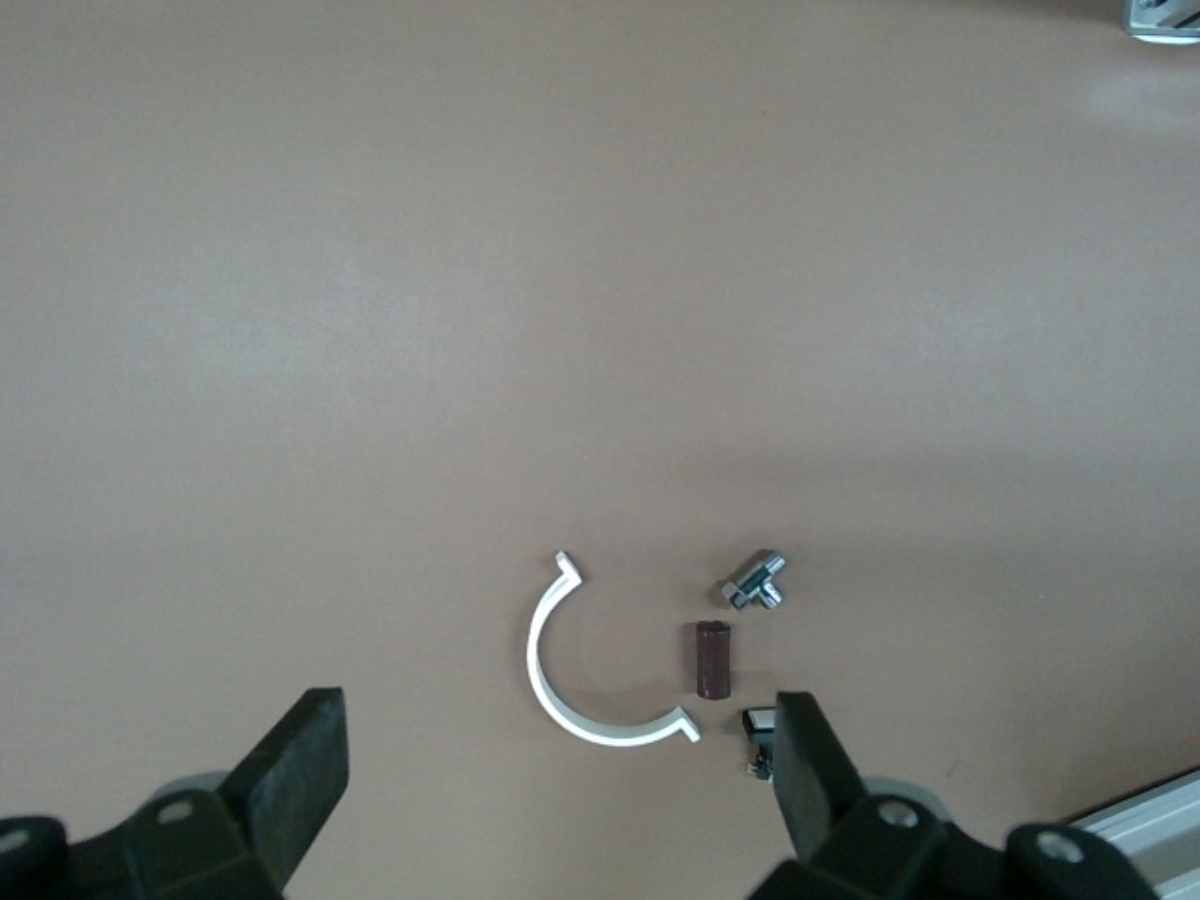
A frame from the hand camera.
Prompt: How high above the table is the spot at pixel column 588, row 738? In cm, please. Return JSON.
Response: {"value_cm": 1.8}

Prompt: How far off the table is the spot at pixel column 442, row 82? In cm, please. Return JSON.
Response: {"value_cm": 0.0}

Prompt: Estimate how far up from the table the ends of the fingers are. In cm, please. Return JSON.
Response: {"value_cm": 45.5}

